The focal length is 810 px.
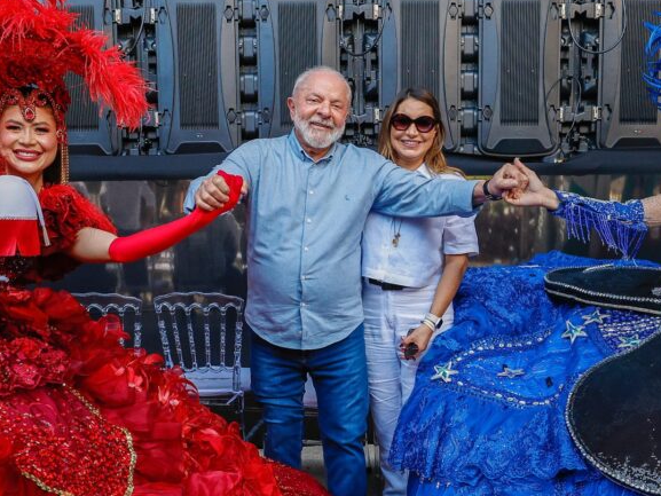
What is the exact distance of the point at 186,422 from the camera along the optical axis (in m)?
2.31

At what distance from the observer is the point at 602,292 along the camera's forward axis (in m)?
2.51

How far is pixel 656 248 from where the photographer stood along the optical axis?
14.1 ft

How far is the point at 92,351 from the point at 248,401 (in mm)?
1964

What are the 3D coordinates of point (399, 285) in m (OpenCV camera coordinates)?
(0.24, 0.13, 2.88)

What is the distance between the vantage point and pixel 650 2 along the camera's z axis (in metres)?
4.71

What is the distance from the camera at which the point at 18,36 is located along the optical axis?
2129mm

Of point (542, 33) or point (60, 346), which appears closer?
point (60, 346)

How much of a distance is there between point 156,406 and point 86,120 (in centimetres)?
330

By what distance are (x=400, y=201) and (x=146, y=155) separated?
2.58m

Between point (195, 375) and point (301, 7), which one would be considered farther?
point (301, 7)

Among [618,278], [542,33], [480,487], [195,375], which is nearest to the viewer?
[480,487]

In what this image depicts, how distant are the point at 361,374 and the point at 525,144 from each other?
2.47 m

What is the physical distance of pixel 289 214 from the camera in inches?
108

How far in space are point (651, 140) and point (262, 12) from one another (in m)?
2.44

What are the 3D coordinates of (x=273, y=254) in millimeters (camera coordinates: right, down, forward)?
(-190, 23, 2758)

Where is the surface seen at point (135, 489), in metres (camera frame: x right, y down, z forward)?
(-0.46, 0.57, 1.96)

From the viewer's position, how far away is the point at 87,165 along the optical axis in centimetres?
470

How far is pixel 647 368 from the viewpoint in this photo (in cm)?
209

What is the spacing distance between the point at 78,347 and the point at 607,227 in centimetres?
162

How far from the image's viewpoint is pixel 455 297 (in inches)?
117

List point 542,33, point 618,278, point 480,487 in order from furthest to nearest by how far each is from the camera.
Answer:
point 542,33, point 618,278, point 480,487

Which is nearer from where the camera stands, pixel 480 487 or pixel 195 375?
pixel 480 487
